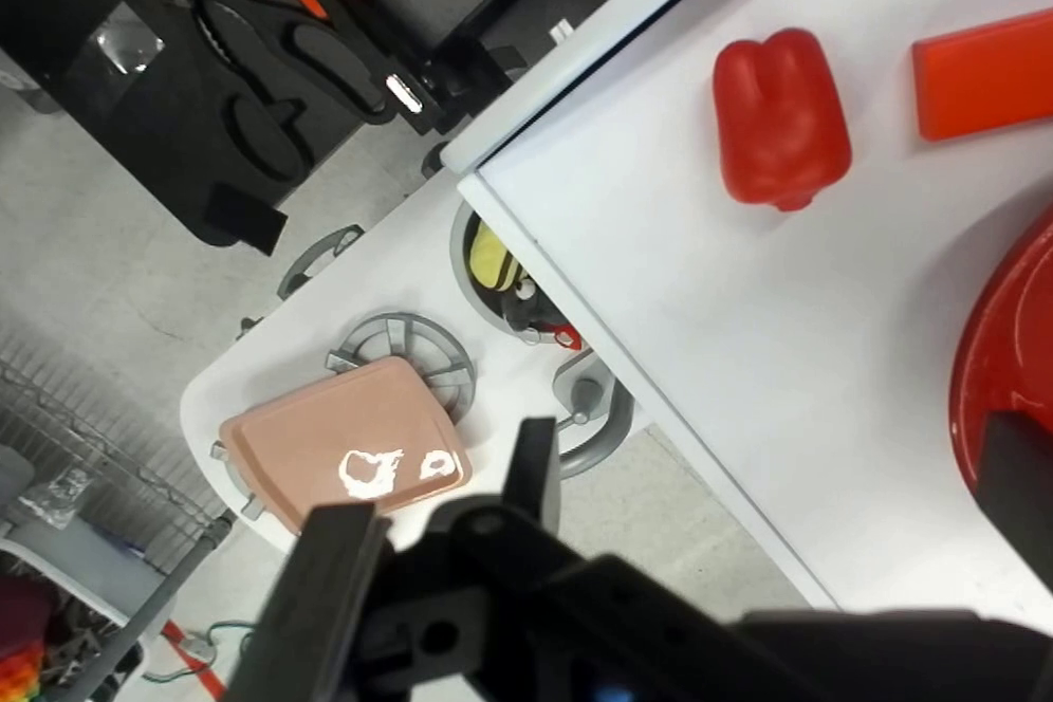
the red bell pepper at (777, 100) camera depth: 22 centimeters
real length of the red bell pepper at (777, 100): 5 centimeters
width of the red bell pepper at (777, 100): 4 centimeters
